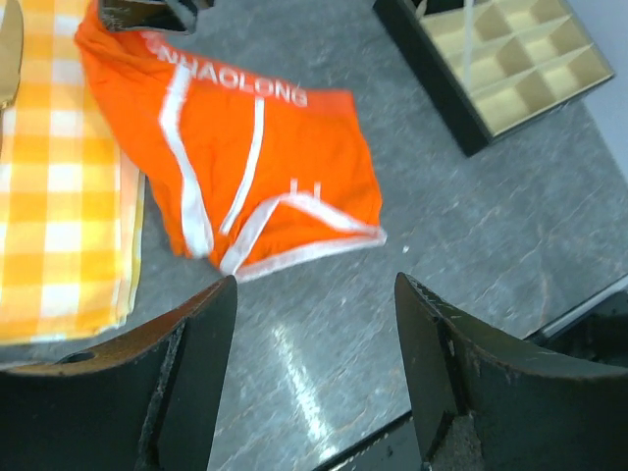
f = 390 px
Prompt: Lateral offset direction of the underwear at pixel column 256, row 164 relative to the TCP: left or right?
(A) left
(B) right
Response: (A)

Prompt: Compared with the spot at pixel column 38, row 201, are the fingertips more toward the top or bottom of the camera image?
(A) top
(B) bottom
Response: (B)

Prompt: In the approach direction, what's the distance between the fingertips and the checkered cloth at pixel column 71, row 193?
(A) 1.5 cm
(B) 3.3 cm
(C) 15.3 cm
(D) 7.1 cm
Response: (C)

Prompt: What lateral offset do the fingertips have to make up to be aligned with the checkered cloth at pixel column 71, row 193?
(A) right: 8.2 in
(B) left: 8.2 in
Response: (B)

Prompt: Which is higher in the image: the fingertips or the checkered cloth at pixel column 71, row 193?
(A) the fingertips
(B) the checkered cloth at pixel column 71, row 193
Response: (B)

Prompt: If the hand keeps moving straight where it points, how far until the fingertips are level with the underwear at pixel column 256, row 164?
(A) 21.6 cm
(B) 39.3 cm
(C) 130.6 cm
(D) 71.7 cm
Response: (A)

